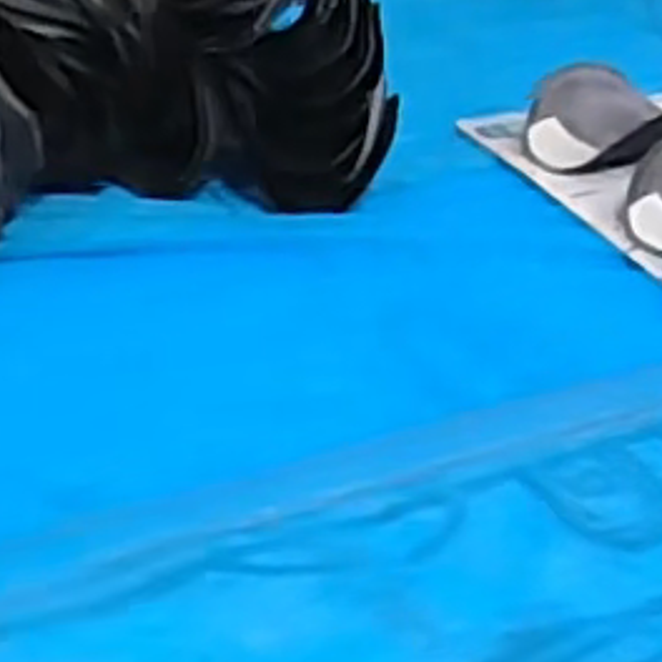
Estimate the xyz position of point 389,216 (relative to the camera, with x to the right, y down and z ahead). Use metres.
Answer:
(0.040, -0.077, 0.960)

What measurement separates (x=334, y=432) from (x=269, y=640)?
0.160 metres

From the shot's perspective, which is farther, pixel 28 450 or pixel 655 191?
pixel 655 191

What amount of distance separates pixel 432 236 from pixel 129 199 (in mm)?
224

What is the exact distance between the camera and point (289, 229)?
0.945 m

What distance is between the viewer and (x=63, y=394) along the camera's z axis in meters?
0.754

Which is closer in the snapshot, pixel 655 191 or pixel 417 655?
pixel 417 655

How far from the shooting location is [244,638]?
605 millimetres

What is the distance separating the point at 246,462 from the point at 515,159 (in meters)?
0.426

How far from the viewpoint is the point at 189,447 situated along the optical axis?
726 millimetres

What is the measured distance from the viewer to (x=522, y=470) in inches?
27.79

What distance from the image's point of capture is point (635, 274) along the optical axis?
34.82 inches

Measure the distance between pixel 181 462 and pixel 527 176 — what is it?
1.356 feet

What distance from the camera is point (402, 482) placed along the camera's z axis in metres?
0.699

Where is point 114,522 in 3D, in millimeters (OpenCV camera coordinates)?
(-101, 89, 679)

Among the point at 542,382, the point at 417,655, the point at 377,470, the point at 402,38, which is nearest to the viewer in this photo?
the point at 417,655

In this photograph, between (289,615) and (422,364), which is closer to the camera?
(289,615)

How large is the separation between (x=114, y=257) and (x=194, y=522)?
0.277 metres

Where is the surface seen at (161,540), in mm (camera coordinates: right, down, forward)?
(-77, 95, 665)

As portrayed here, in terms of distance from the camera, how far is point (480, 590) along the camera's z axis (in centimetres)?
62.3

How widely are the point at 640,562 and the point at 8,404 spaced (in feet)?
1.073

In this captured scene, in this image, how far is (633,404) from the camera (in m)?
0.760

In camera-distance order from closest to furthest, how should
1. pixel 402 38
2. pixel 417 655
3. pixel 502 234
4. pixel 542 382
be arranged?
pixel 417 655
pixel 542 382
pixel 502 234
pixel 402 38
